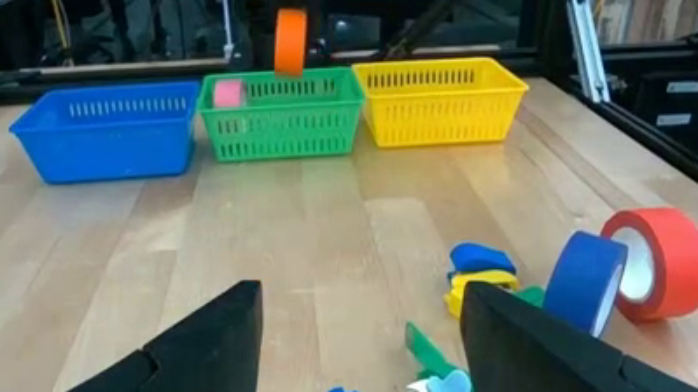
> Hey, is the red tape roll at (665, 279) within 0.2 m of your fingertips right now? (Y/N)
N
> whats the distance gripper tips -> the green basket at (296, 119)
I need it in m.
0.404 m
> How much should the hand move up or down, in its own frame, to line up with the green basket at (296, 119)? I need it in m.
0.043 m down
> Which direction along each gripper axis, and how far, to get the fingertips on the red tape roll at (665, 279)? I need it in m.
0.175 m right, 0.079 m down and 0.166 m forward
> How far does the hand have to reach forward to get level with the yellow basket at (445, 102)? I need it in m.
0.423 m
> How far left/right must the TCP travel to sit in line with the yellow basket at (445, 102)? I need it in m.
0.114 m right
